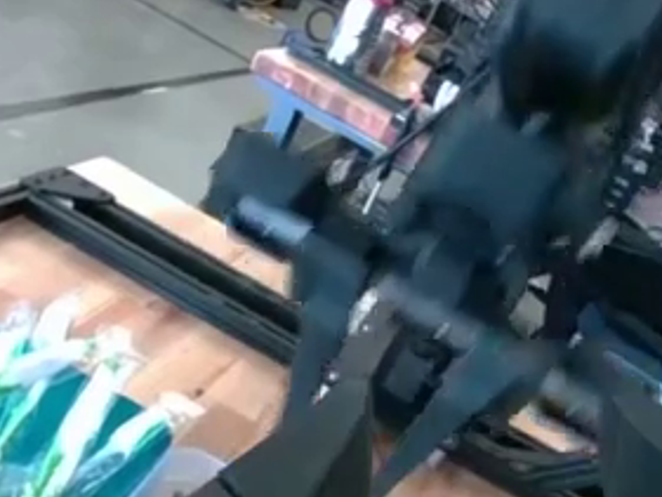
The spot at pixel (587, 142) appears at a camera distance of 0.26 m.
The z-distance from the camera to the spot at pixel (159, 10) is 5.25 m.
From the viewpoint of this photo, the spot at pixel (286, 187) is 0.29 m away.
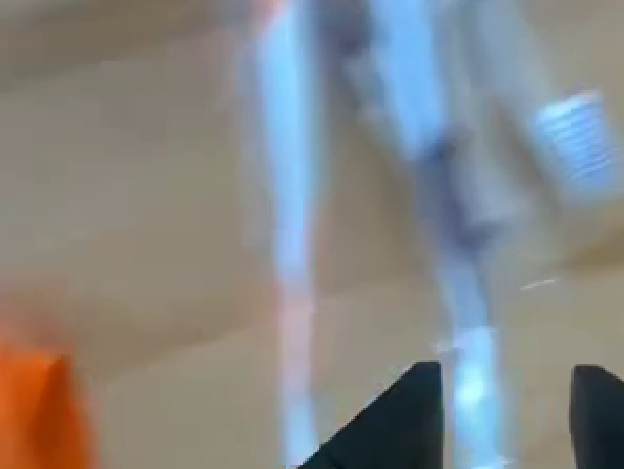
The spot at pixel (32, 3) appears at a camera distance of 0.15 m.
The z-distance from the camera to the spot at pixel (66, 293) is 0.18 m.
From the viewpoint of this photo, the spot at pixel (19, 369) is 0.17 m away.
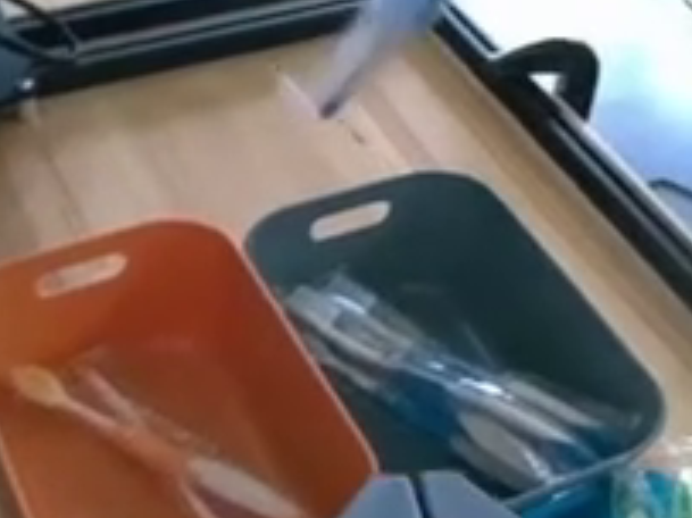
The spot at pixel (134, 257) appears at a camera distance of 0.57 m.
The z-distance from the camera to the spot at pixel (434, 437) is 0.57 m.
From the viewpoint of this photo, the spot at pixel (683, 124) is 2.23 m away.
